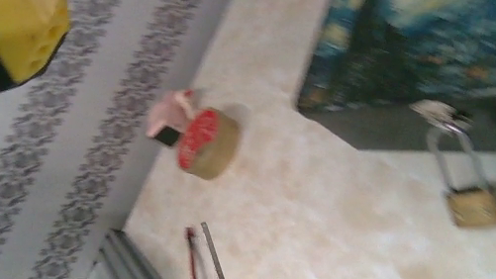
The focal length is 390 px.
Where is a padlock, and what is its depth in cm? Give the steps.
Location: (474, 206)
Edges: (441, 125), (482, 226)
Span in pixels = √((482 - 441)² + (226 - 125)²) = 109 px
Real span ≈ 7.2 cm
Depth = focal length × real span / span in pixels = 390 × 7.2 / 109 = 25.8 cm
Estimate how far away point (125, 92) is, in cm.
74.3
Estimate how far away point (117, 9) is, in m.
0.703
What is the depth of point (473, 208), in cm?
25.1
